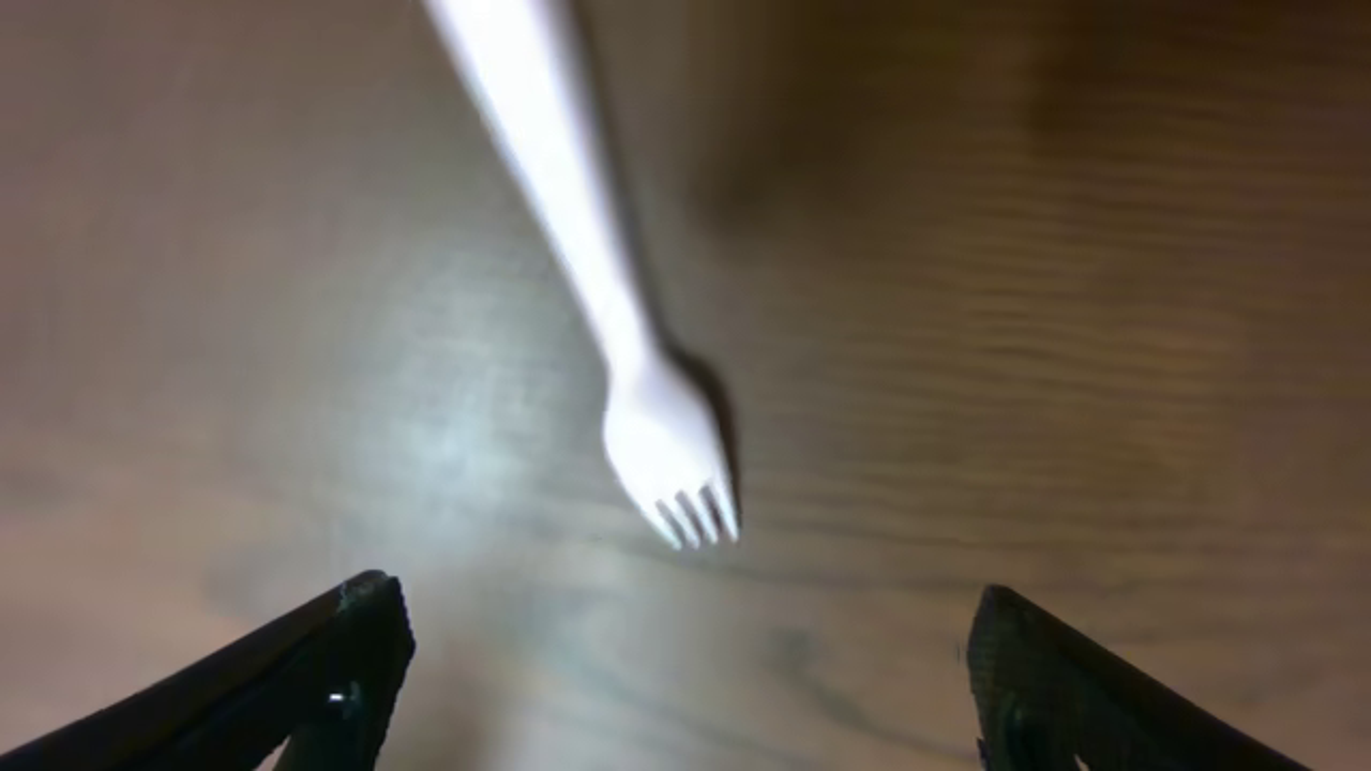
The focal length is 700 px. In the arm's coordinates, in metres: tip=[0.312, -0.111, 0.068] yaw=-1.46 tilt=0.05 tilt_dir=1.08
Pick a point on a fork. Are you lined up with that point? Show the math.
Fork: pixel (622, 365)
Where the gripper would land: (695, 397)
Offset right in the image ≈ -0.017 m
Offset up in the image ≈ 0.008 m
Image right, in the arm's axes = (cos(yaw), sin(yaw)) = (cos(-1.46), sin(-1.46)) = (0.111, -0.994)
Image up, in the arm's axes = (-sin(yaw), cos(yaw)) = (0.994, 0.111)
Move = offset right · image right + offset up · image up = -0.017 · (0.111, -0.994) + 0.008 · (0.994, 0.111) = (0.006, 0.018) m
New position = tip + move = (0.312, -0.111) + (0.006, 0.018) = (0.318, -0.093) m
Distance to move = √(0.006² + 0.018²) = 0.019 m
Lined up (within 0.02 m)? 0.019 < 0.02, so yes
